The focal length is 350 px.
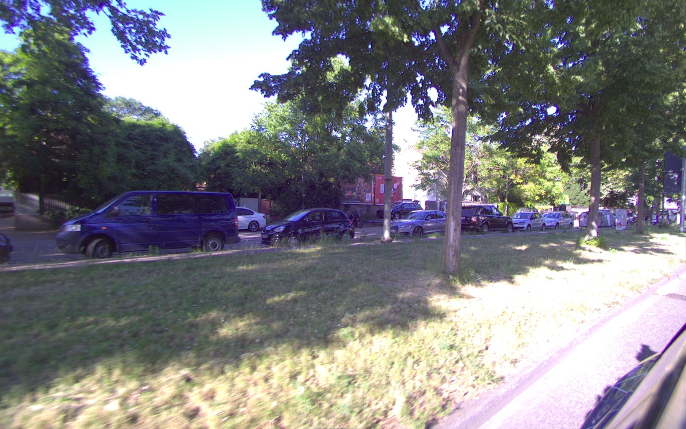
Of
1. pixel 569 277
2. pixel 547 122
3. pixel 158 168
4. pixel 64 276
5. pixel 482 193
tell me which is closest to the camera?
pixel 64 276

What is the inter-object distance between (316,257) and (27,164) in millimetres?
15275

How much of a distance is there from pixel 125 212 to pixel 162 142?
49.9 feet

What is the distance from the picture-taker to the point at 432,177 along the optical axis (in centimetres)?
3962

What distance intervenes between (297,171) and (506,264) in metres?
22.5

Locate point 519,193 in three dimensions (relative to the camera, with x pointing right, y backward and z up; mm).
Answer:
(24962, -48877, 2282)

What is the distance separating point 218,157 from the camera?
27.2 m

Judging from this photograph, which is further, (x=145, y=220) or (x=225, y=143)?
(x=225, y=143)

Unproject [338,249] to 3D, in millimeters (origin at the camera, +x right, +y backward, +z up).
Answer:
(-9, -8934, -945)

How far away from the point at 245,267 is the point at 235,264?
440 millimetres

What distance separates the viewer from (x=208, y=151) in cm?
2700

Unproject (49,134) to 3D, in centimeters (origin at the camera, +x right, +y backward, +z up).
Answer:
(-1468, -1802, 371)

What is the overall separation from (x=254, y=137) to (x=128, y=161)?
27.9 ft

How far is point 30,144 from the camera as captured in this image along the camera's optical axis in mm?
15957

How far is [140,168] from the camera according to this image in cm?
2184

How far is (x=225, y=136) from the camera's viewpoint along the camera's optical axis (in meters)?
27.9

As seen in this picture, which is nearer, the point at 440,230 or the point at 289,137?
the point at 440,230

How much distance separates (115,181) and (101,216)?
12033mm

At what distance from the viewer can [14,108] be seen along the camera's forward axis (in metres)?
16.1

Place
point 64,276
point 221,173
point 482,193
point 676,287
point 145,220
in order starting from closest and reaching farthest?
point 64,276, point 676,287, point 145,220, point 221,173, point 482,193

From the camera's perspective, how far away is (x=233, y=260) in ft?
24.0

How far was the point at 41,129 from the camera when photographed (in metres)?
16.2

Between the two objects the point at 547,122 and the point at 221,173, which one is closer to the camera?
the point at 547,122
